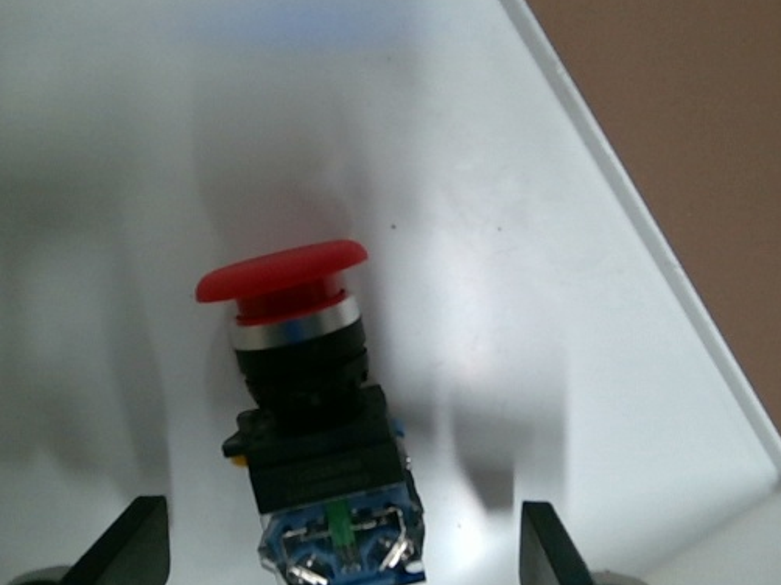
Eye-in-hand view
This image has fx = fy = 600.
Query: The red-capped button @ (x=302, y=420) is the target. How far do I shift sideways and vertically to align? (in inches)
Result: left 0.4 inches; up 1.3 inches
Query: Depth to the red-capped button @ (x=302, y=420), please. (in inches)
Result: around 5.4 inches
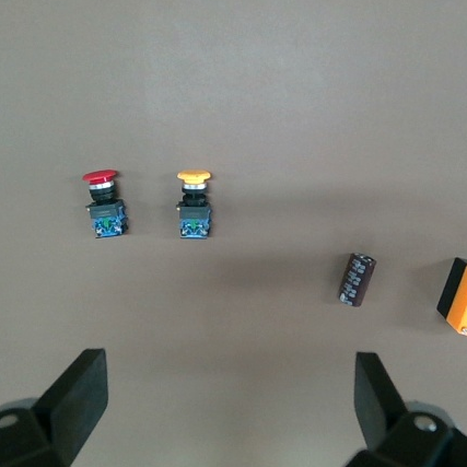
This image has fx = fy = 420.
Query: The red-capped button is the target. How far do I shift sideways and vertically to align? (in inches)
Result: left 6.8 inches; up 0.9 inches
Query: Depth to the red-capped button, please. (in inches)
Result: around 19.6 inches
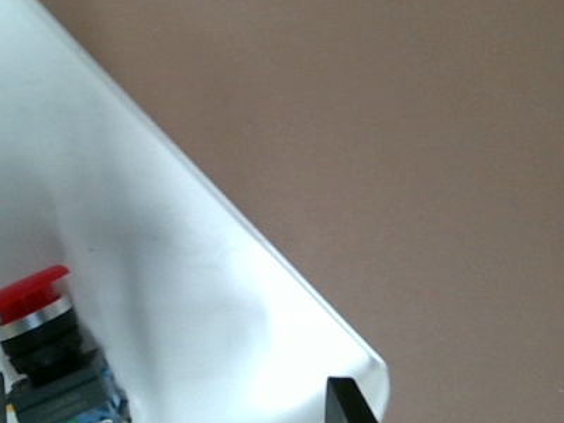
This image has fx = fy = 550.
Query: Depth to the button @ (x=51, y=379), please. (in inches)
Result: around 8.2 inches
